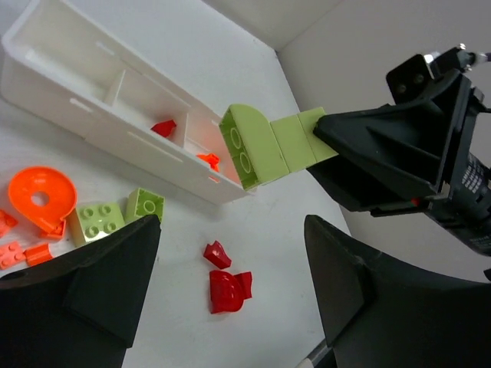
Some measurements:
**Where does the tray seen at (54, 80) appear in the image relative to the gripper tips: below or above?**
above

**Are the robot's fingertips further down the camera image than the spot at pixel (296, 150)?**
yes

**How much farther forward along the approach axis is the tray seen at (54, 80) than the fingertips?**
about 13.0cm

